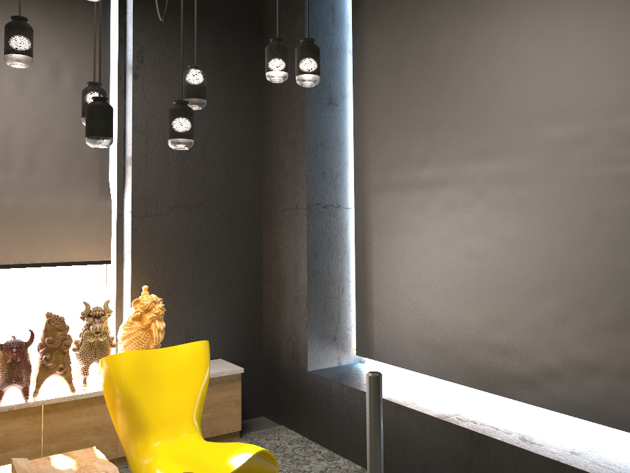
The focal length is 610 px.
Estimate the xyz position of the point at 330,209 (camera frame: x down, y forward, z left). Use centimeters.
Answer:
(-21, 468, -12)

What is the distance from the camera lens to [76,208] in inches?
177

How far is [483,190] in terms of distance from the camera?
369cm

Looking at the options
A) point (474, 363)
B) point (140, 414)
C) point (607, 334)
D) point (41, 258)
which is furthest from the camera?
point (41, 258)

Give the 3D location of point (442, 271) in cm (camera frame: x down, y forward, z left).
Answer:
(23, 400, -84)

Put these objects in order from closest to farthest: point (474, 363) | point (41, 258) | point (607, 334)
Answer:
point (607, 334) → point (474, 363) → point (41, 258)

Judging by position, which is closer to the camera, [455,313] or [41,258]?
[455,313]

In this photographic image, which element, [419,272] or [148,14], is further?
[148,14]

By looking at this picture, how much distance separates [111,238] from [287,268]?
1371 mm

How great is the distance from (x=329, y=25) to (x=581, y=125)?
7.44 feet

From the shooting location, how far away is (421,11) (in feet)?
13.4

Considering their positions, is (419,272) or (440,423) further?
(419,272)

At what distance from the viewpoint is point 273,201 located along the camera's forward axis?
16.3 feet

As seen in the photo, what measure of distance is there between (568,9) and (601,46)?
1.00 feet

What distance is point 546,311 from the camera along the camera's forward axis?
132 inches

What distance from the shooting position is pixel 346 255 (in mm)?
4776

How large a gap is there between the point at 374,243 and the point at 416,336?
0.77 meters

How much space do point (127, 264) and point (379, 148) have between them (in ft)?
6.83

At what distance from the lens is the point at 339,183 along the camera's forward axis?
15.5ft

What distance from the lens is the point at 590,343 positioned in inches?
124

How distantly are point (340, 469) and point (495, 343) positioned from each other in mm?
1310

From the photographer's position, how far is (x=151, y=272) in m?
4.61

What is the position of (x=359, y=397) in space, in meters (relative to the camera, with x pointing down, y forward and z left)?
(1.05, 4.07, -0.29)
